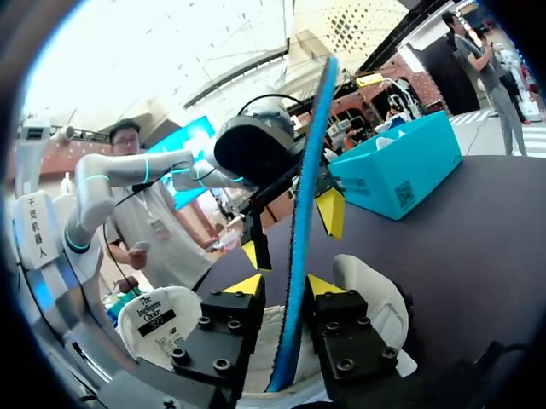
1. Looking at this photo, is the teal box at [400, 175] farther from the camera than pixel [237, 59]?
No
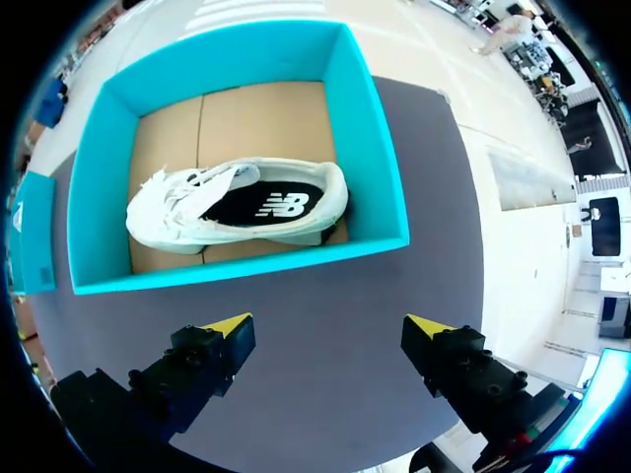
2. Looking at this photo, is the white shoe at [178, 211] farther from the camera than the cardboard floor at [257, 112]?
No
